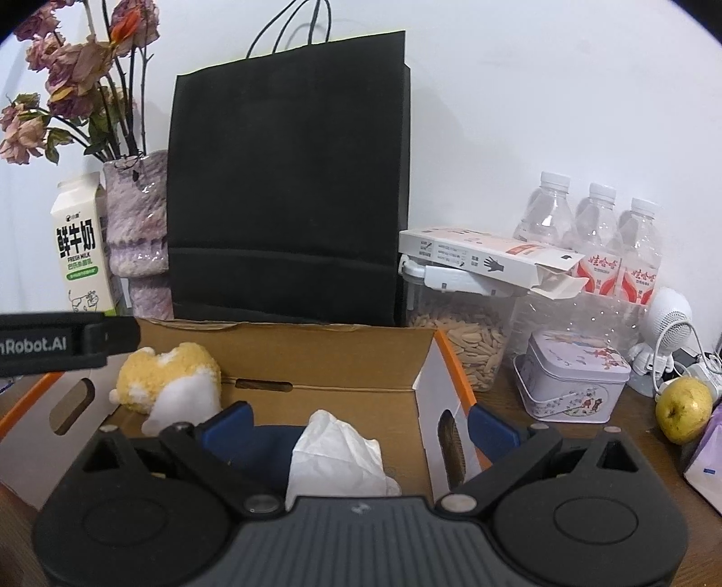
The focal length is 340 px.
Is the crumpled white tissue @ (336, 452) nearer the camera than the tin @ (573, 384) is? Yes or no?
Yes.

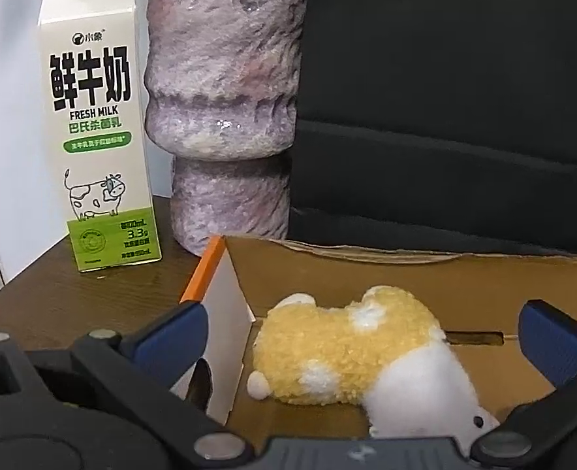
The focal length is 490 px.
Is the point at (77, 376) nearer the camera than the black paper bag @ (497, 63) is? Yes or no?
Yes.

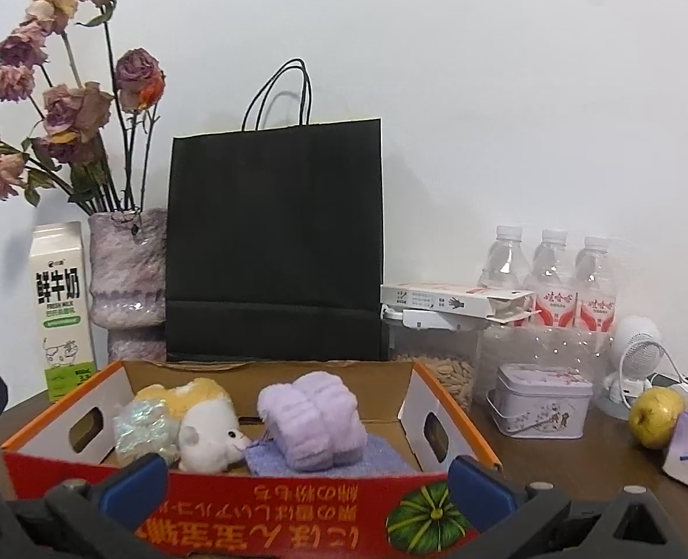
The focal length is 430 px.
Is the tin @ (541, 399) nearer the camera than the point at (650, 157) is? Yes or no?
Yes.

